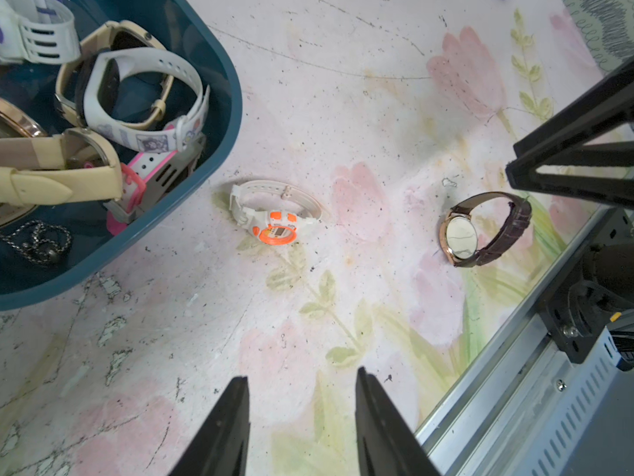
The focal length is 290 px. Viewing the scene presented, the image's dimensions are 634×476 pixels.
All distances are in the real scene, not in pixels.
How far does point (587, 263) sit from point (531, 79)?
21.3cm

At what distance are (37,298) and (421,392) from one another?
0.845ft

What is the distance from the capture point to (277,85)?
236 mm

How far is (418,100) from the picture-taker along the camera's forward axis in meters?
0.293

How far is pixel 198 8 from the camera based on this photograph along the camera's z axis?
8.58 inches

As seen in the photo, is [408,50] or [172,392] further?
[408,50]

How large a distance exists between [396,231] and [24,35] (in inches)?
10.11

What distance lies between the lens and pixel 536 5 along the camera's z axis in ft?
1.300

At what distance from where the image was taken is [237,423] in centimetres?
8.1

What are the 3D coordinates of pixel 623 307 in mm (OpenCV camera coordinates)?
(313, 66, 320)

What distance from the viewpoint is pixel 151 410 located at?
176mm

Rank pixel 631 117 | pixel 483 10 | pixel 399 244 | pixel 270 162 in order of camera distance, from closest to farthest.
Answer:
pixel 631 117 < pixel 270 162 < pixel 399 244 < pixel 483 10

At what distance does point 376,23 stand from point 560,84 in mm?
279

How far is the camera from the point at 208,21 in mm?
220

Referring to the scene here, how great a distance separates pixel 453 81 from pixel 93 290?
365 millimetres

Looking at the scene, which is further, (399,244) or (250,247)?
(399,244)

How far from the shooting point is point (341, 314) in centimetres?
23.2

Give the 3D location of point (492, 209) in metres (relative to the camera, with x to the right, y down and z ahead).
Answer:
(0.180, -0.028, 0.311)

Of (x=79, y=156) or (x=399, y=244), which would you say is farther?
(x=399, y=244)

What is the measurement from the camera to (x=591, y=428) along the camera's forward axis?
1.028 feet

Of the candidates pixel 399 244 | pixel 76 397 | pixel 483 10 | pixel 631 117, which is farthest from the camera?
pixel 483 10

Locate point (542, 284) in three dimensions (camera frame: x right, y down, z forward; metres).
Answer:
(0.236, 0.045, 0.323)

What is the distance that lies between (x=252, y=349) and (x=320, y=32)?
10.05 inches
